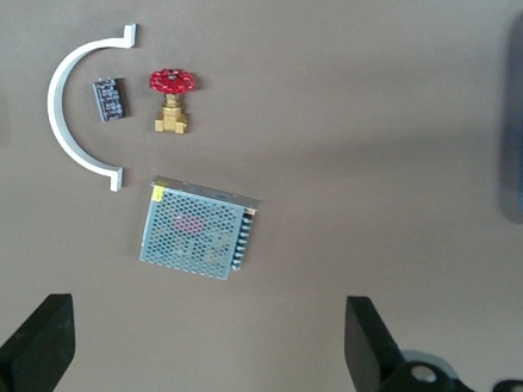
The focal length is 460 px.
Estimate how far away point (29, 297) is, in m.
0.618
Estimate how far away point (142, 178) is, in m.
0.579
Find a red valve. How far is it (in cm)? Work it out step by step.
Position in the image: (169, 81)
Edge pixels: (149, 81), (193, 81)
Apparent size = 193 - 149 = 44 px
Actual size ≈ 4.9 cm
Depth = focal length * actual size / apparent size = 460 * 4.9 / 44 = 51.2 cm
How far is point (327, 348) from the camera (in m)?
0.624
